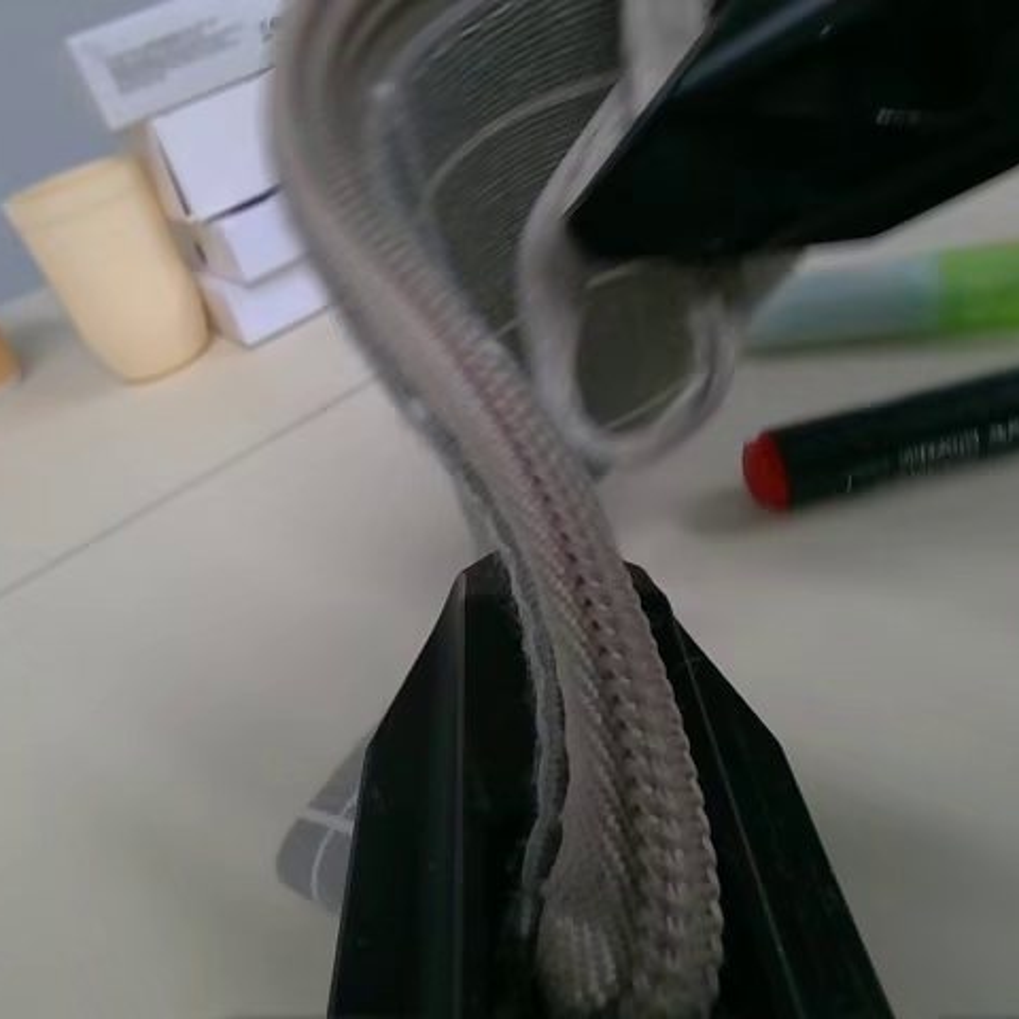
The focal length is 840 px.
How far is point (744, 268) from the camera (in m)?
0.10
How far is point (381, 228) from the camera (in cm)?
7.4
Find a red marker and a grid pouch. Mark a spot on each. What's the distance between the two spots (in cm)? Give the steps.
Red marker: at (952, 425), depth ≈ 18.1 cm
Grid pouch: at (485, 406), depth ≈ 6.5 cm
Offset across the image ≈ 10.5 cm
Depth offset = 18.1 - 6.5 = 11.6 cm
Distance = √(offset across the image² + depth offset²) = √(10.5² + 11.6²) = 15.6 cm
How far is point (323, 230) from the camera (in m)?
0.07
